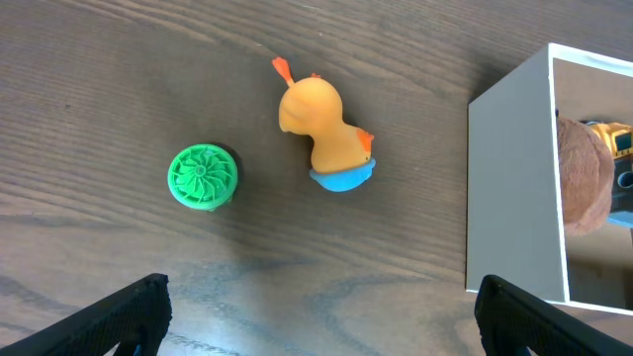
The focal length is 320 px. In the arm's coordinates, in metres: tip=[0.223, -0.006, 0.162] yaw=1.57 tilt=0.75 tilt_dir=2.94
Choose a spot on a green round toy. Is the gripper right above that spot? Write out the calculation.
Green round toy: pixel (203, 168)
Where the gripper would land: (278, 277)
Error right in the picture ≈ -0.062 m
Error up in the picture ≈ 0.080 m
Picture right, in the arm's axes = (cos(yaw), sin(yaw)) = (cos(1.57), sin(1.57)) = (0.001, 1.000)
Picture up, in the arm's axes = (-sin(yaw), cos(yaw)) = (-1.000, 0.001)
Move = error right × picture right + error up × picture up = -0.062 × (0.001, 1.000) + 0.080 × (-1.000, 0.001) = (-0.080, -0.062) m
New position = tip + move = (0.223, -0.006) + (-0.080, -0.062) = (0.143, -0.068) m
Distance to move = √((-0.080)² + (-0.062)²) = 0.101 m
Lined up (within 0.02 m)? 0.101 ≥ 0.02, so no
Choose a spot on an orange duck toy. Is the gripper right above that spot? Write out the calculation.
Orange duck toy: pixel (311, 107)
Where the gripper would land: (278, 277)
Error right in the picture ≈ 0.018 m
Error up in the picture ≈ 0.128 m
Picture right, in the arm's axes = (cos(yaw), sin(yaw)) = (cos(1.57), sin(1.57)) = (0.001, 1.000)
Picture up, in the arm's axes = (-sin(yaw), cos(yaw)) = (-1.000, 0.001)
Move = error right × picture right + error up × picture up = 0.018 × (0.001, 1.000) + 0.128 × (-1.000, 0.001) = (-0.128, 0.018) m
New position = tip + move = (0.223, -0.006) + (-0.128, 0.018) = (0.095, 0.012) m
Distance to move = √((-0.128)² + 0.018²) = 0.129 m
Lined up (within 0.02 m)? 0.129 ≥ 0.02, so no
